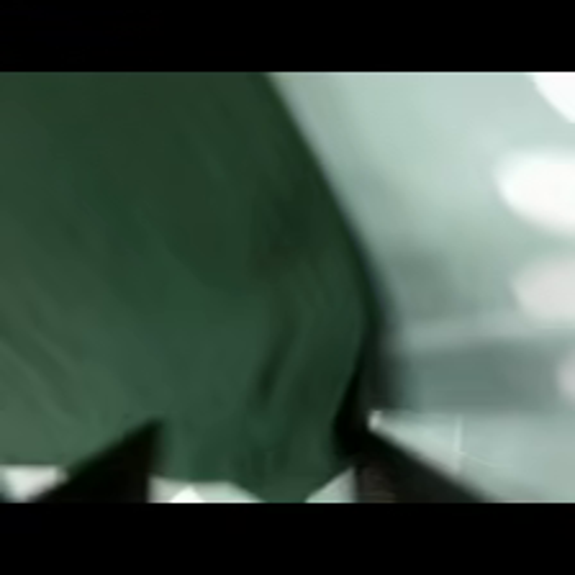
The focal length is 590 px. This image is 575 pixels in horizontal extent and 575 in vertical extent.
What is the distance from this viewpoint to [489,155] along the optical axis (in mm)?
119

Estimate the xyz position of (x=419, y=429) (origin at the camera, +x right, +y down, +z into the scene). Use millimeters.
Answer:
(51, 33, 176)

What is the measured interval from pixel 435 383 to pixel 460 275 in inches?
1.45

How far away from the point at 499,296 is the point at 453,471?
6.7cm

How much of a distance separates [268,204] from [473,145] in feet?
0.18

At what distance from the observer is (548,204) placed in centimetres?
11.9

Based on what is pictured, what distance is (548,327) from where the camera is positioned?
135 millimetres

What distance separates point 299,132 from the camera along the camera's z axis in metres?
0.14

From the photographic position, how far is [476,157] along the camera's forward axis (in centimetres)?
12.1

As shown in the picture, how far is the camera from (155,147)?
0.16 metres

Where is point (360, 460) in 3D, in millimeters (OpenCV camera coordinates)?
(31, 40, 165)

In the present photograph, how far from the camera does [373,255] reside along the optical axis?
0.15 meters

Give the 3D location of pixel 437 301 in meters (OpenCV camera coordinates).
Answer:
(0.047, -0.004, 0.147)

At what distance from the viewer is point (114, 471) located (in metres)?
0.15

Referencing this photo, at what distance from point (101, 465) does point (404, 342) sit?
0.281 feet

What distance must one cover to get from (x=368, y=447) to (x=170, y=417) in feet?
0.28

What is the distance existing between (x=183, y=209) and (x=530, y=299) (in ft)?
0.30

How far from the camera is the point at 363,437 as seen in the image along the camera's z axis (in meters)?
0.17
